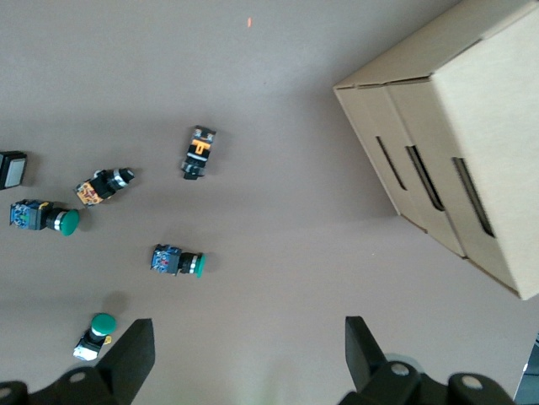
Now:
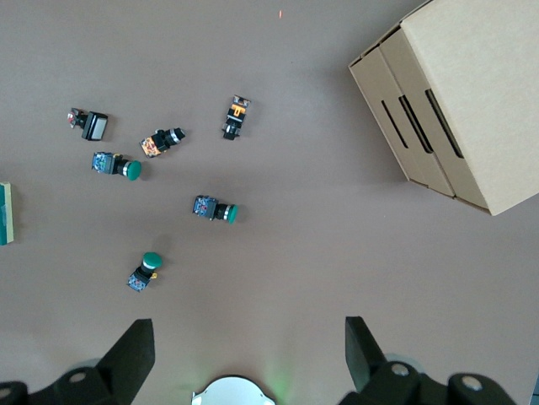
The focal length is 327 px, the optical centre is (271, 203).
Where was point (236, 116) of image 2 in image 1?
[198, 153]
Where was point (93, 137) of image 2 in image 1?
[8, 184]
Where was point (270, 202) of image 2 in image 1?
[244, 248]
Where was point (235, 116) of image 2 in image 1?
[197, 153]
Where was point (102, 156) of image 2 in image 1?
[23, 208]
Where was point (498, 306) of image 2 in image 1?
[485, 333]
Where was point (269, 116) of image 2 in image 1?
[239, 148]
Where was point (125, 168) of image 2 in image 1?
[57, 221]
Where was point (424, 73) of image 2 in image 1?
[456, 140]
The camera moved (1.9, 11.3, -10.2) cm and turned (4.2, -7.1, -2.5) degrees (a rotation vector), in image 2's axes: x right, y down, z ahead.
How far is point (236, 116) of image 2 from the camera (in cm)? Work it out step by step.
Match in image 1: (198, 153)
Lens distortion: small
With the camera's turn undone = (198, 153) rotated by (-4.2, 7.1, 2.5) degrees = (242, 176)
Disparity in y = 176 − 116 = 60 px
Pixels from centre = 176 − 203 = -27 px
Depth = (focal length × move down − pixels from centre × move ahead) ÷ disparity = (327 × 11.3 − (-27) × (-10.2)) ÷ 60 = (3695.1 − 275.4) ÷ 60 = 3419.7 ÷ 60 = 57.0 cm
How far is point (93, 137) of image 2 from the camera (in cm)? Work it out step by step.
Match in image 1: (8, 184)
Lens distortion: small
With the camera's turn undone = (8, 184) rotated by (-4.2, 7.1, 2.5) degrees = (70, 199)
Disparity in y = 199 − 137 = 62 px
Pixels from centre = 199 − 203 = -4 px
Depth = (focal length × move down − pixels from centre × move ahead) ÷ disparity = (327 × 11.3 − (-4) × (-10.2)) ÷ 62 = (3695.1 − 40.8) ÷ 62 = 3654.3 ÷ 62 = 58.9 cm
